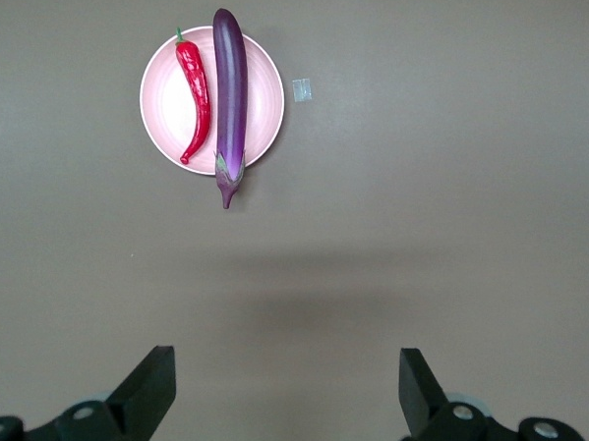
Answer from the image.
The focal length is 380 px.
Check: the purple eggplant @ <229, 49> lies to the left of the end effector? yep
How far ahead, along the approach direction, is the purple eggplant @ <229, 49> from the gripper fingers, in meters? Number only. 0.327
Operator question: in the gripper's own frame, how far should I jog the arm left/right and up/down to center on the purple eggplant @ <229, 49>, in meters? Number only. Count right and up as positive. -0.093, 0.235
